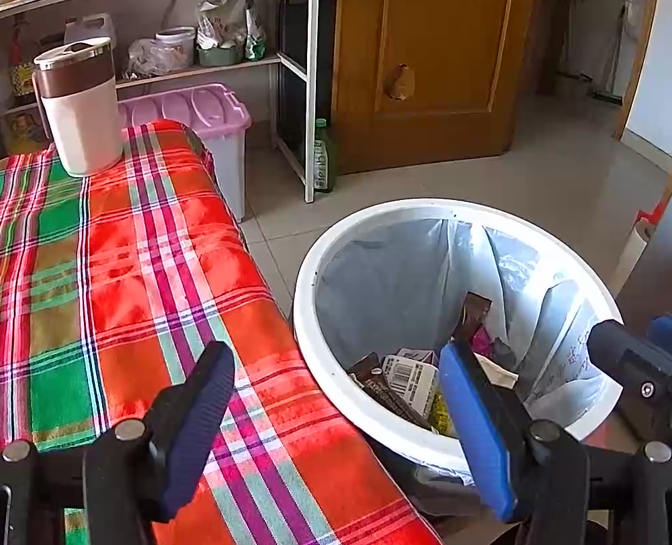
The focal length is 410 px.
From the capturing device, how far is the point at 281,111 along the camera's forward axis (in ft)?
4.522

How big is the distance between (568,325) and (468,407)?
0.272m

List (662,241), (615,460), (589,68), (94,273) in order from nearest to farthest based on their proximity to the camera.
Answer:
(615,460) < (94,273) < (662,241) < (589,68)

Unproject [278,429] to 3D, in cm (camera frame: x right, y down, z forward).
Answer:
(-2.9, 8.1, 20.1)

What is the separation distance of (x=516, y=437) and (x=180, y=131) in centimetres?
50.2

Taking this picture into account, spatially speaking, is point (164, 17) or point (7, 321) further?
point (164, 17)

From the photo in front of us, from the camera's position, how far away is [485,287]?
0.372 m

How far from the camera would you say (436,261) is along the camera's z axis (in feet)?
1.217

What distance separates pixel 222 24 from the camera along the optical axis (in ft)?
3.381

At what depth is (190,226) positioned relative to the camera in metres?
0.317

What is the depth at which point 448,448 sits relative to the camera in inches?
7.39

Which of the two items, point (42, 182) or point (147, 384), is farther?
point (42, 182)

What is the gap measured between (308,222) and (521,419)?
1.128 m

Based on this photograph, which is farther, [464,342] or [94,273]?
[94,273]

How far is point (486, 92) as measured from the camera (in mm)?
1369

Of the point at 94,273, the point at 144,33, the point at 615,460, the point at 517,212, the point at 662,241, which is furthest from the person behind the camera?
the point at 517,212

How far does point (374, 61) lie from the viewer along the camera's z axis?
1.152 meters

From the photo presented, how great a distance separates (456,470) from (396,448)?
0.111 feet

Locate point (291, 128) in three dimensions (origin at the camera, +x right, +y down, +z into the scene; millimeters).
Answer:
(-148, -480, 1319)

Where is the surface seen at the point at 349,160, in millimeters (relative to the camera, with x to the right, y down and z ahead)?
(46, -373, 1350)

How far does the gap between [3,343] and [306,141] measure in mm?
1021

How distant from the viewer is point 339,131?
1.270m

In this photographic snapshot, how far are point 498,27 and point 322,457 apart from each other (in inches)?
59.01
